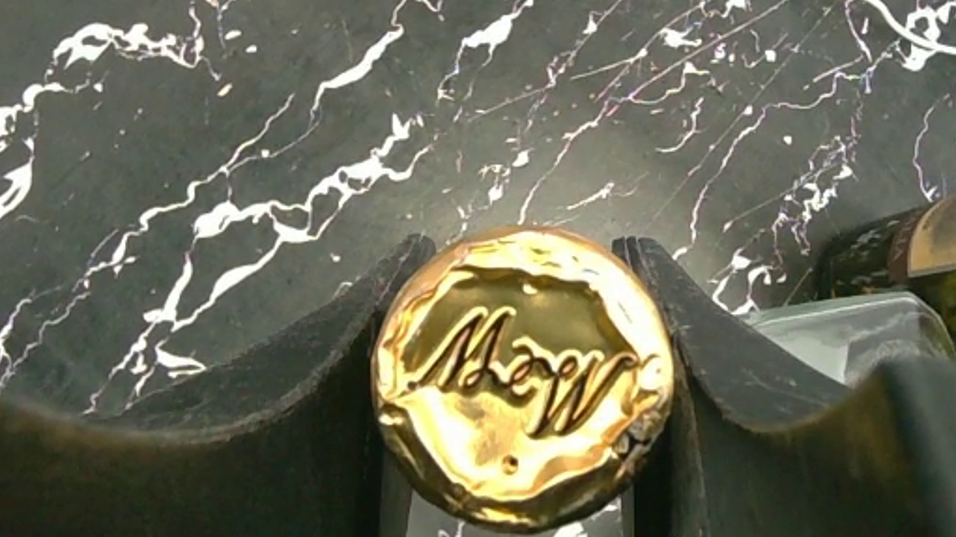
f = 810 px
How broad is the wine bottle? The span of the wine bottle from edge to edge is 33 mm.
